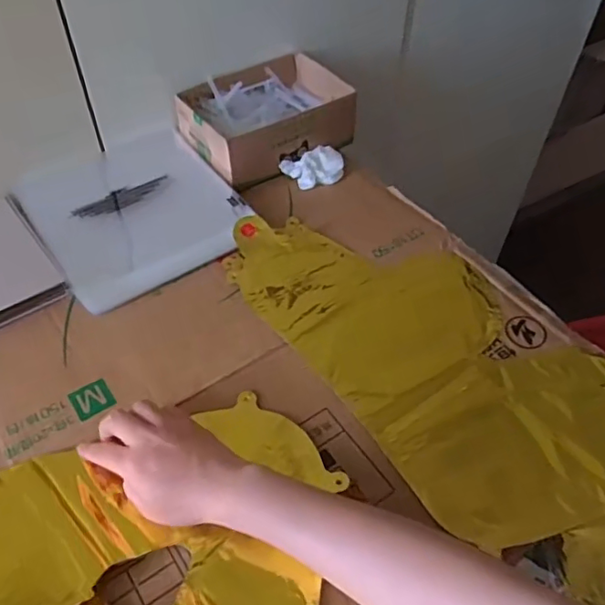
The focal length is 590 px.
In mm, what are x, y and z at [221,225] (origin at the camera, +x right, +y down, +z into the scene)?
(-88, -83, 638)

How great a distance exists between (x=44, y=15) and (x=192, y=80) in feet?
0.582

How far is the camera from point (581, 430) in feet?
1.651

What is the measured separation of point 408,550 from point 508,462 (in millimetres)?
171

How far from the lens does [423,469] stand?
0.482 meters

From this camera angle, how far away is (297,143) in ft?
2.284

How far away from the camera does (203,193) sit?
671mm

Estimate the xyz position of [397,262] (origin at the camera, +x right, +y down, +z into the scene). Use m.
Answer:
(0.099, -0.041, 0.619)

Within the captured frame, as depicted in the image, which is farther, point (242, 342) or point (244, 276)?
point (244, 276)

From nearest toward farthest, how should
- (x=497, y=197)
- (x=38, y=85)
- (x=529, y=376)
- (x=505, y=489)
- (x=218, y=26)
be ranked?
(x=505, y=489)
(x=529, y=376)
(x=38, y=85)
(x=218, y=26)
(x=497, y=197)

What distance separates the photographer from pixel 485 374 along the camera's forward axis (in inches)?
21.05

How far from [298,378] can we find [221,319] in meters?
0.104

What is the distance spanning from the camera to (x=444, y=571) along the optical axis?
1.140 ft

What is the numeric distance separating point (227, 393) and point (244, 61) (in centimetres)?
47.4

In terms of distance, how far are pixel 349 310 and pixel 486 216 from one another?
3.454 ft

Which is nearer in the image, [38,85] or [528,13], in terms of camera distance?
[38,85]

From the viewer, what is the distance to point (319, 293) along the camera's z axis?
23.32 inches

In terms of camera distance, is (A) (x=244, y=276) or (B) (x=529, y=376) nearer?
(B) (x=529, y=376)

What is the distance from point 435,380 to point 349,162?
0.321 meters

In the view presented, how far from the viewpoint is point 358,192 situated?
69.4 centimetres

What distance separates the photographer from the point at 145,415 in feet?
1.475

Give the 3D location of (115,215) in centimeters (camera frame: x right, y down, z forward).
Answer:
(-20.8, -9.6, 64.8)

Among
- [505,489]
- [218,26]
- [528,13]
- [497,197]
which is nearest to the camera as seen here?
[505,489]
